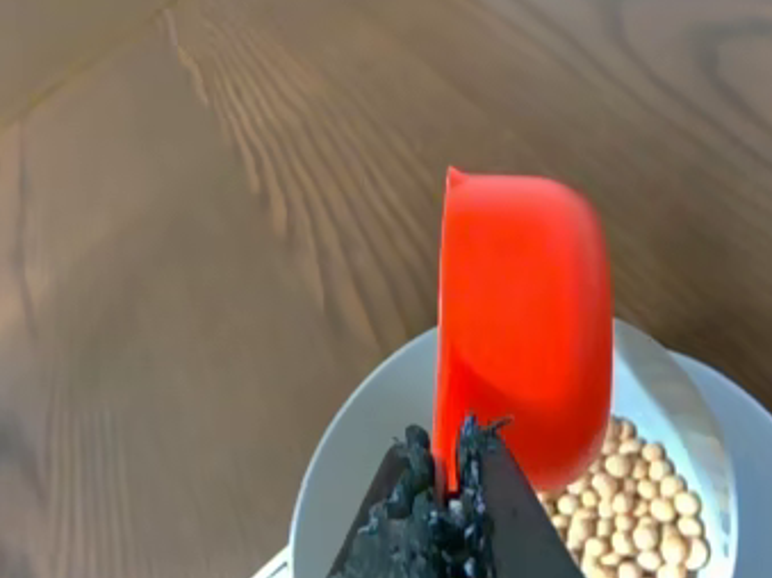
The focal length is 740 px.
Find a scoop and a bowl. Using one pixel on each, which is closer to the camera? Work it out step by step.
Scoop: pixel (527, 265), depth ≈ 11.5 cm
Bowl: pixel (656, 399), depth ≈ 20.2 cm
Compare the depths: 11.5 < 20.2
Closer to the camera: scoop
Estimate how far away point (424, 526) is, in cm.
7.5
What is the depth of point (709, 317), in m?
0.287
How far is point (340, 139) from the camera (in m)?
0.489
